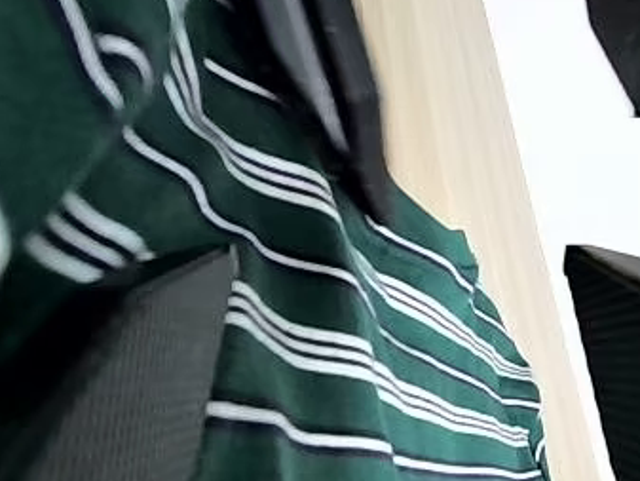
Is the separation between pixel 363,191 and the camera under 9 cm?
No.
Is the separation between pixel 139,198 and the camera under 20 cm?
Yes.
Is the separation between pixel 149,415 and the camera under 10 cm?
Yes.
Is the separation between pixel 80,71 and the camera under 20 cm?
Yes.
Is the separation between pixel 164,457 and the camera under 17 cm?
Yes.
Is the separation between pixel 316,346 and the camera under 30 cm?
Yes.
